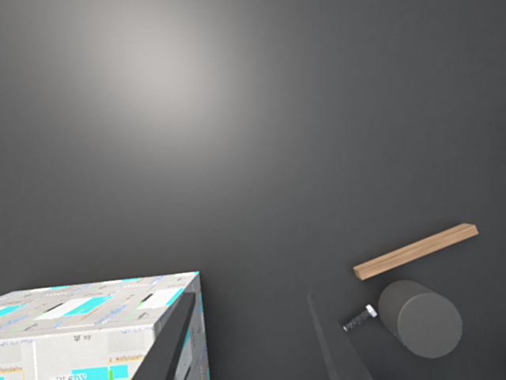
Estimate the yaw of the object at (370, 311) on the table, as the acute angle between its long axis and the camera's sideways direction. Around 34 deg.
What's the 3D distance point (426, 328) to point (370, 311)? Around 1.6 inches.
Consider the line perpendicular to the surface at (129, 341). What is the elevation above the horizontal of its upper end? Around 90 deg.
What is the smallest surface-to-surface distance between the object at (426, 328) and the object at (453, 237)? Around 0.7 inches.
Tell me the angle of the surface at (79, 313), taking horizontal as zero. Around 90 deg.
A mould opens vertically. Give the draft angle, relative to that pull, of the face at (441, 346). Around 90 deg.
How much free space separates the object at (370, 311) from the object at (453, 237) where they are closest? Around 1.0 inches.
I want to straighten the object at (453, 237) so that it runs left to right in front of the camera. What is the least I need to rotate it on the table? Around 22 deg.
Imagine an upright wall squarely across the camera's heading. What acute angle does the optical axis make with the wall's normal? Around 87 deg.
